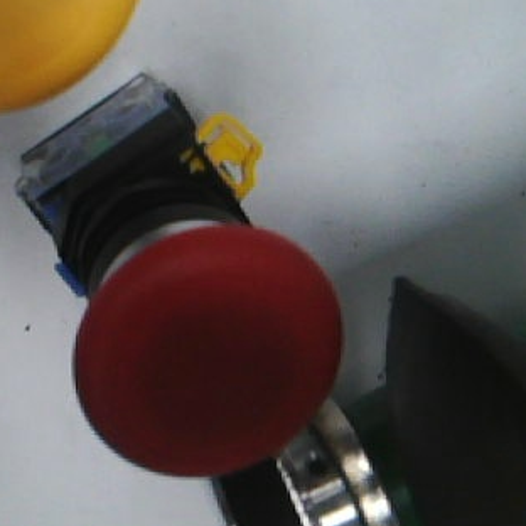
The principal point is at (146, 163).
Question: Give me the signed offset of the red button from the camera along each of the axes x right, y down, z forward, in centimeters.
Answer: (0.8, 2.6, 11.2)

